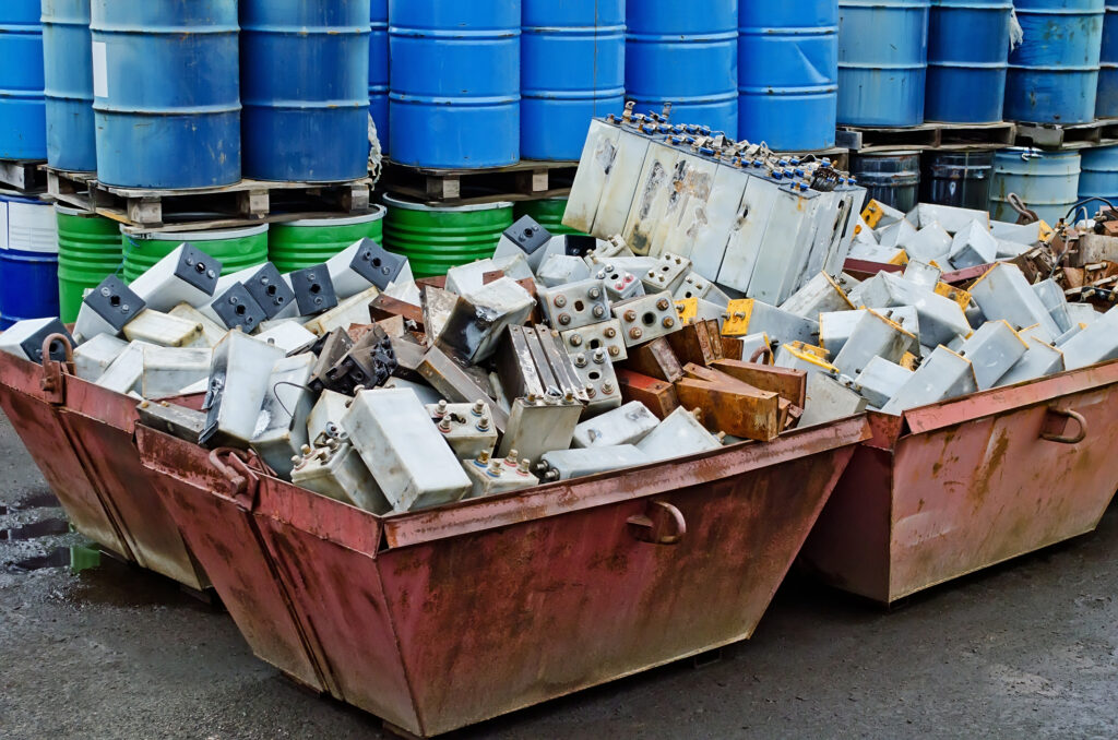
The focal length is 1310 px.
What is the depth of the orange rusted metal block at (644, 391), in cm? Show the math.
Edge pixels: (616, 373), (678, 405)
Actual size: about 21.4 cm
Apparent size = sqrt((678 - 616)^2 + (405 - 373)^2) = 70 px
Distance from the camera = focal length * actual size / apparent size = 1310 * 21.4 / 70 = 400.5 cm
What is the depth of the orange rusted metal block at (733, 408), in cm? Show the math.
Edge pixels: (679, 402), (778, 419)
Actual size: about 29.7 cm
Apparent size = sqrt((778 - 679)^2 + (419 - 402)^2) = 100 px
Distance from the camera = focal length * actual size / apparent size = 1310 * 29.7 / 100 = 389.1 cm
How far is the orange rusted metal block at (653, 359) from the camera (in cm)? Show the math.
Edge pixels: (623, 365), (681, 365)
Actual size: about 18.4 cm
Apparent size = 681 - 623 = 58 px
Distance from the camera = focal length * actual size / apparent size = 1310 * 18.4 / 58 = 415.6 cm
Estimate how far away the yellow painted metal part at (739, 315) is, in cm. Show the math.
Edge pixels: (741, 298), (733, 336)
Actual size: about 14.4 cm
Apparent size = sqrt((741 - 733)^2 + (336 - 298)^2) = 39 px
Distance from the camera = focal length * actual size / apparent size = 1310 * 14.4 / 39 = 483.7 cm
